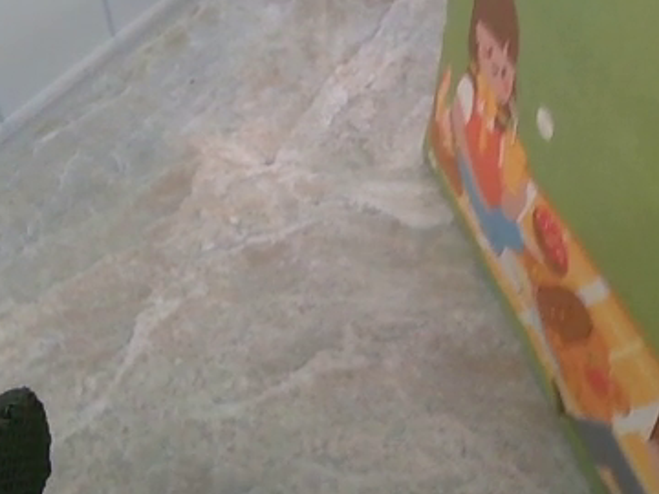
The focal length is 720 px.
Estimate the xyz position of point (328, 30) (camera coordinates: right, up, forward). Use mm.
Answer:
(0, 99, 321)

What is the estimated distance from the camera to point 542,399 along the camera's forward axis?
19.2 cm

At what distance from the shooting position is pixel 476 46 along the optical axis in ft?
0.553

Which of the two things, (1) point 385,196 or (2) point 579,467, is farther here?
(1) point 385,196

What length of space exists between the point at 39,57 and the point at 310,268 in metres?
0.210

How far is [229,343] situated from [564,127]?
0.378ft

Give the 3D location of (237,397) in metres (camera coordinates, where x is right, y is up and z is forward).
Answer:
(-0.024, -0.039, 0.196)

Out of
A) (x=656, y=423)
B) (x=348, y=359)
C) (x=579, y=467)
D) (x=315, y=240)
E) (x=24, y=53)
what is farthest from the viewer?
(x=24, y=53)

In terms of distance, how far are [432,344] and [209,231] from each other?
83mm

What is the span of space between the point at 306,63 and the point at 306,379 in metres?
0.154

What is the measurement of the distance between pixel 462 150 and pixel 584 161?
0.244 feet

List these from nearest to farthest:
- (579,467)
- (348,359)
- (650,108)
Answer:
(650,108) < (579,467) < (348,359)

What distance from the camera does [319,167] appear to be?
25.7 cm

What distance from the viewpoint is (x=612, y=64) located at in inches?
4.38

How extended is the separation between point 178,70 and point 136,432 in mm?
165

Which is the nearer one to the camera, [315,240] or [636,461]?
[636,461]

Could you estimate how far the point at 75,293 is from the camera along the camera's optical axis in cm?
22.2

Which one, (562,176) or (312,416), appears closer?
(562,176)

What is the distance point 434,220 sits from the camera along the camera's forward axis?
0.237 meters

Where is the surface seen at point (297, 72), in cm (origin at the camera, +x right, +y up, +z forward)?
(-1.3, 7.4, 29.9)

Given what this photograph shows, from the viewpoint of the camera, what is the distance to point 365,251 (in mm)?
229

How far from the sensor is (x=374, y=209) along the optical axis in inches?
9.53

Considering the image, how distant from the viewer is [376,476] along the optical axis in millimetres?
180
